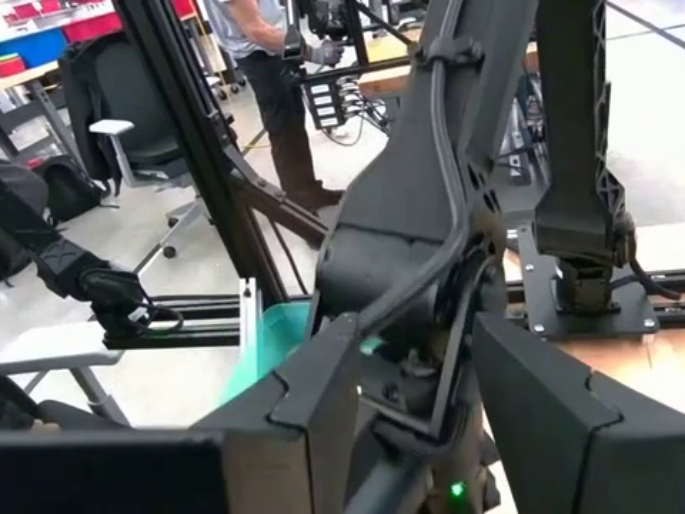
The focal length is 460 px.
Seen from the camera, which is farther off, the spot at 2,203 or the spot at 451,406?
the spot at 2,203
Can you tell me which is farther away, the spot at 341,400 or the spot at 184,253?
the spot at 184,253
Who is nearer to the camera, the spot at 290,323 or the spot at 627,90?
the spot at 290,323
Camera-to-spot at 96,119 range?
96.0 inches
